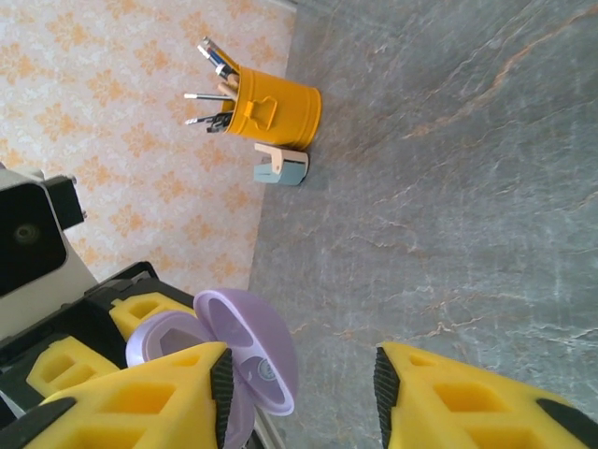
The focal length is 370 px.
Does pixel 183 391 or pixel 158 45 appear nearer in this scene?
pixel 183 391

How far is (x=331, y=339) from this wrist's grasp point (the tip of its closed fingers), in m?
0.320

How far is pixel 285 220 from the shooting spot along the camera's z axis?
55.6cm

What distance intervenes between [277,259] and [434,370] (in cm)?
49.5

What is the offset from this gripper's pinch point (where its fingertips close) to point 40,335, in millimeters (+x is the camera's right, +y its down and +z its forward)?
(-106, 11, 53)

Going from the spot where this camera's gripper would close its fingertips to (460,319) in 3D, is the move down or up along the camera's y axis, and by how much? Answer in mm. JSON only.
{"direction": "down", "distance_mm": 33}

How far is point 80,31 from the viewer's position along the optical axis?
0.577m

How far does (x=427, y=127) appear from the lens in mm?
308

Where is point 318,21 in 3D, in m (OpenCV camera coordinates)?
(0.023, -0.301, 0.545)

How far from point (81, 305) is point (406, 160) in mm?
269

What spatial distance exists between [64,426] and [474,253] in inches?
9.82

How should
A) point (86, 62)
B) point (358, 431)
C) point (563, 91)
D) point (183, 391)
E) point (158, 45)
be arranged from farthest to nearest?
point (158, 45)
point (86, 62)
point (358, 431)
point (563, 91)
point (183, 391)

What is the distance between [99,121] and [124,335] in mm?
570

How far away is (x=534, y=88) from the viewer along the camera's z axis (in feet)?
0.742

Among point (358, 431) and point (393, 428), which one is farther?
point (358, 431)

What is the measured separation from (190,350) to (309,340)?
378 millimetres

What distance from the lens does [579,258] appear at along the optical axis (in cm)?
19.2

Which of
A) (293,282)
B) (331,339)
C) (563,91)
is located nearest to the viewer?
(563,91)

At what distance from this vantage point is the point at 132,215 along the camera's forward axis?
0.646 meters

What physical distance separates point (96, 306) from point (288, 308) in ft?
1.210

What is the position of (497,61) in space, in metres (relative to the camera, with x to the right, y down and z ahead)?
(0.137, -0.112, 0.254)

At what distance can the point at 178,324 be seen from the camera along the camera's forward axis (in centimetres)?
11.6

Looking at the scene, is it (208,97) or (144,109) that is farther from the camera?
(144,109)

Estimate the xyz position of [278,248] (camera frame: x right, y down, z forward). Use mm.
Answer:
(-37, 41, 565)

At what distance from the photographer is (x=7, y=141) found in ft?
1.832

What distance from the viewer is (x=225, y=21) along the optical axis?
66.5cm

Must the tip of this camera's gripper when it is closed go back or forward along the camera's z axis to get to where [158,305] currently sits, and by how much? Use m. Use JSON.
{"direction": "forward", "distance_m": 0.062}
